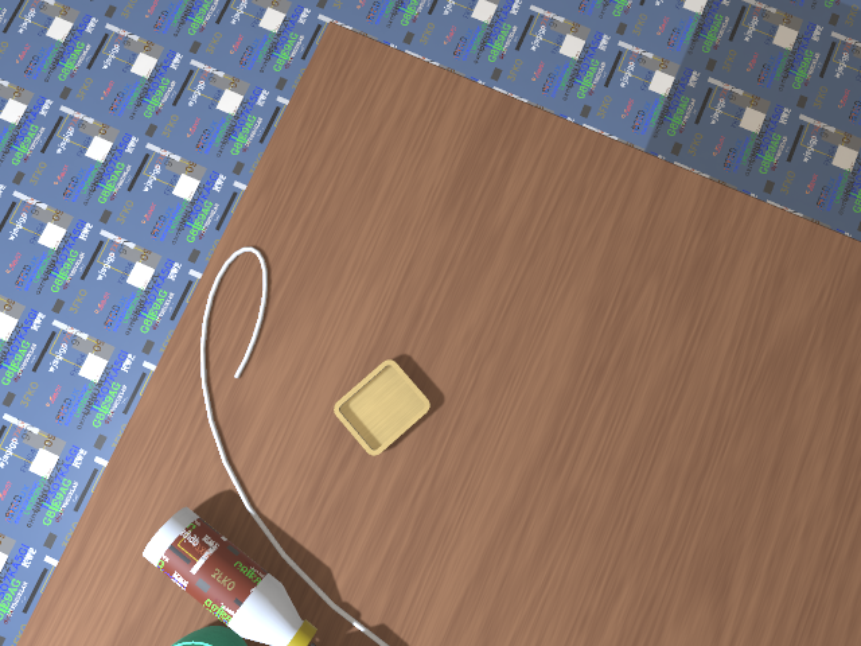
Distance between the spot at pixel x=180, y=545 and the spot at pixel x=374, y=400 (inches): 7.7
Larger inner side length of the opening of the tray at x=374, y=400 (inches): 2.4
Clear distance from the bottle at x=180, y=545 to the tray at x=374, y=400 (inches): 5.1
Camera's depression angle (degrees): 82
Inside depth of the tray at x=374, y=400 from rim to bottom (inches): 0.3
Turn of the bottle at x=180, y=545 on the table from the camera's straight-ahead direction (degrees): 52
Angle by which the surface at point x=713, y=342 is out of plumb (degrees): 90
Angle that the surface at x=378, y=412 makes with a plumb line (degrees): 90
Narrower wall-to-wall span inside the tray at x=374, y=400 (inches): 2.0
